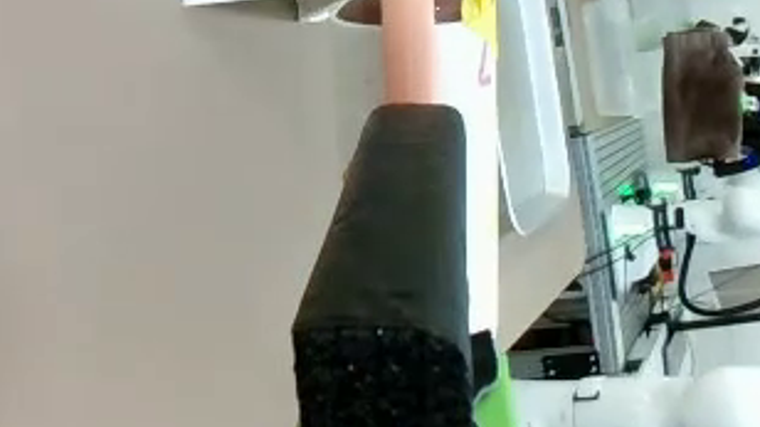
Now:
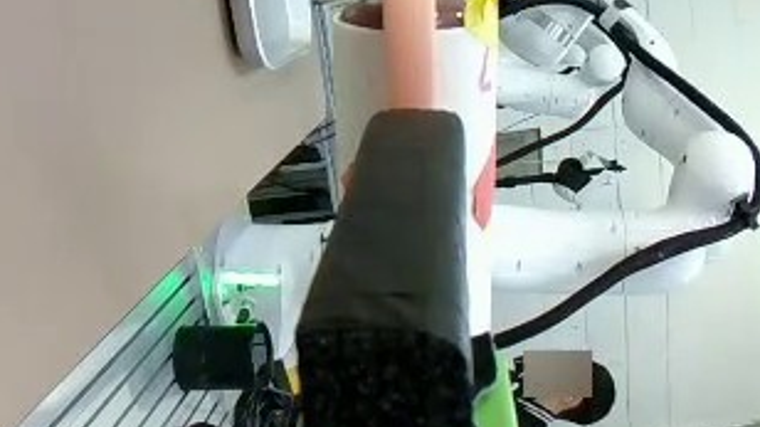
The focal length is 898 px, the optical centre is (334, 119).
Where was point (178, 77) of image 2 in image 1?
hidden
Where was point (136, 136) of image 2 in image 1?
hidden
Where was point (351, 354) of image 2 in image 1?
on the gripper
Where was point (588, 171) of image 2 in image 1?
out of view
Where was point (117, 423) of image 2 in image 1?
out of view
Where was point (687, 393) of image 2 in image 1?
out of view
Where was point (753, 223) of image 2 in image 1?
out of view
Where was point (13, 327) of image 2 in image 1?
out of view
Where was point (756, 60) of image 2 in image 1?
out of view
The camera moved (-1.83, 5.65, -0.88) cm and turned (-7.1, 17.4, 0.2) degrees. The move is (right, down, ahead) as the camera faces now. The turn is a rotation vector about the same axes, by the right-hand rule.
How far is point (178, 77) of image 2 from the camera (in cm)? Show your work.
Same point in image 1: hidden, so can't triangulate
Depth: about 73.6 cm
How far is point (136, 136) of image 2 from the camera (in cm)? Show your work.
Same point in image 1: hidden, so can't triangulate
Depth: about 64.4 cm
